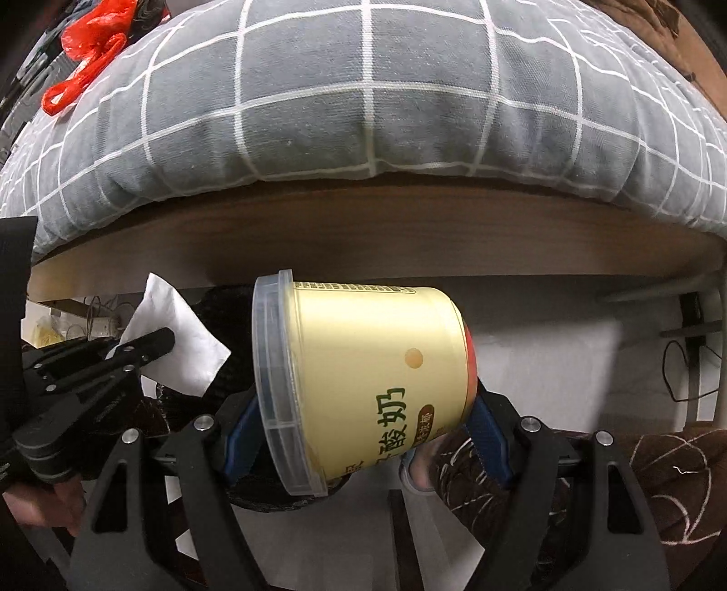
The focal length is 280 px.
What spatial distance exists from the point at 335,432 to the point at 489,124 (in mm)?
119

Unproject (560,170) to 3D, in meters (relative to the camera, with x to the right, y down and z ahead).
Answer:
(0.091, -0.061, 0.102)

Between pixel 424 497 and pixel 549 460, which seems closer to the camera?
pixel 549 460

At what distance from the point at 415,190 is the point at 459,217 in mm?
48

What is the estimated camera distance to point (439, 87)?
76 mm

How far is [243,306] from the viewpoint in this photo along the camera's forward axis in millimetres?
322

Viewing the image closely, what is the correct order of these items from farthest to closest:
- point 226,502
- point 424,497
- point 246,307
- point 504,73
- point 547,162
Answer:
point 424,497 > point 246,307 > point 547,162 > point 504,73 > point 226,502

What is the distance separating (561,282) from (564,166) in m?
0.566

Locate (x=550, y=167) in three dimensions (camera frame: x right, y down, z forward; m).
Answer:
(0.085, -0.061, 0.101)

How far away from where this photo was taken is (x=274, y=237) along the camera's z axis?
203mm

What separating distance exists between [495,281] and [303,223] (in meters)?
0.473

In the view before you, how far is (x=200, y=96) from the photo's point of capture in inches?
2.86

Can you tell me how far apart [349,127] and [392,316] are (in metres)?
0.067

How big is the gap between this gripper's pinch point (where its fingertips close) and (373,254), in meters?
0.139

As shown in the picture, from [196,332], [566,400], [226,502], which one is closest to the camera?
[226,502]

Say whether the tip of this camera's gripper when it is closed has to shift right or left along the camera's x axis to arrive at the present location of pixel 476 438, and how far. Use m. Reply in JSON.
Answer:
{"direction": "right", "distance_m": 0.037}

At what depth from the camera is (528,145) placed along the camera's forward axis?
0.306 feet

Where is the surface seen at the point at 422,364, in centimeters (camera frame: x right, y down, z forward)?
(1.6, 2.0, 8.2)

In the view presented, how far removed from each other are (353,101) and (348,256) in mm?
173

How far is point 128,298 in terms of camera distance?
575 millimetres

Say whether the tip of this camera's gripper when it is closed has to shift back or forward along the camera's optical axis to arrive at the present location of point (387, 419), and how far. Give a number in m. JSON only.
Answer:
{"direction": "back", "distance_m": 0.054}

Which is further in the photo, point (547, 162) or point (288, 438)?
point (547, 162)

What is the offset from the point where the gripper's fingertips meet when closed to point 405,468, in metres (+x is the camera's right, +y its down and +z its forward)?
(0.064, 0.282, 0.317)

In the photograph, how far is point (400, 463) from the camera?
1.574 feet

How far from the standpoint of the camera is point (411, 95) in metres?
0.078

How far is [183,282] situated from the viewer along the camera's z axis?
0.946ft

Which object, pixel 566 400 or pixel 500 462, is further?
pixel 566 400
